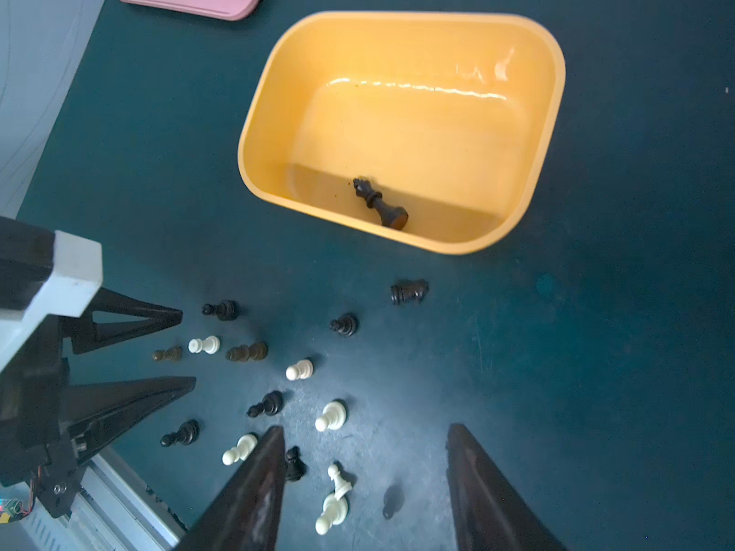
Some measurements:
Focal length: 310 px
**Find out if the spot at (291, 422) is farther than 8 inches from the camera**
Yes

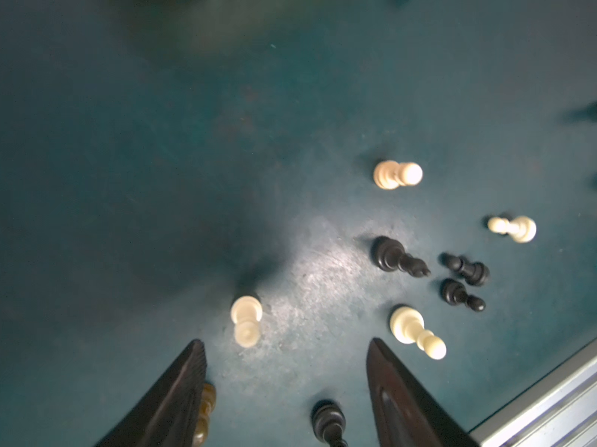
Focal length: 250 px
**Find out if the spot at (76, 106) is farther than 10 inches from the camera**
No

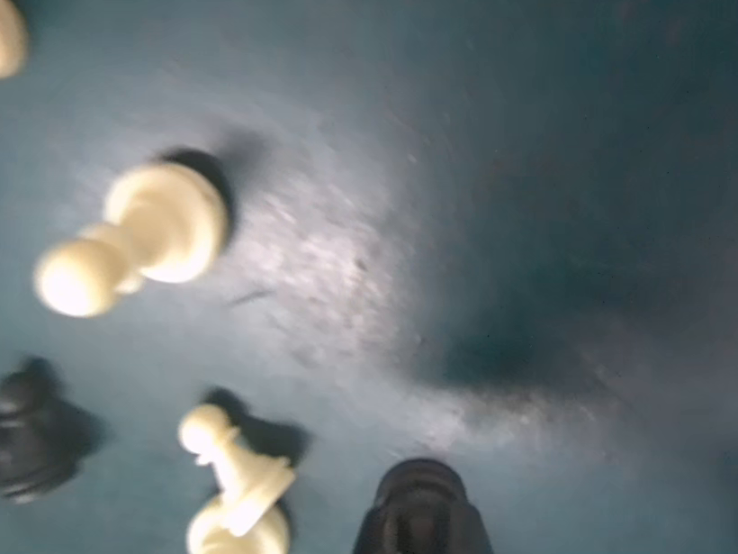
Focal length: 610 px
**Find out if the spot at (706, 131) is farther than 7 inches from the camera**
No

